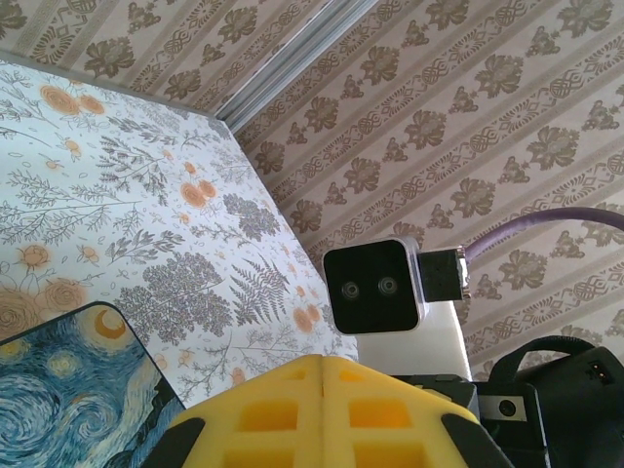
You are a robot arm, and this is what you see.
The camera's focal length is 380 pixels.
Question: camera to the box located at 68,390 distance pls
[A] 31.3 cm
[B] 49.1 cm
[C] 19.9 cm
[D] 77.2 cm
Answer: C

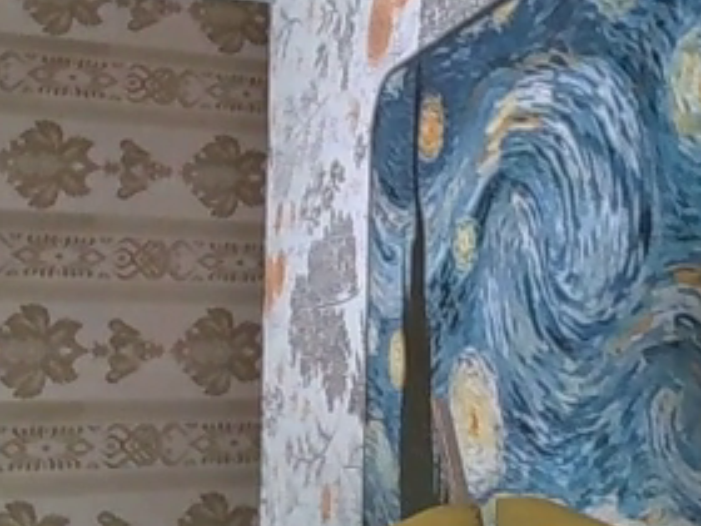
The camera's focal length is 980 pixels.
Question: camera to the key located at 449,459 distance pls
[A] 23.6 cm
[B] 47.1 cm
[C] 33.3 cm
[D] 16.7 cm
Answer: D

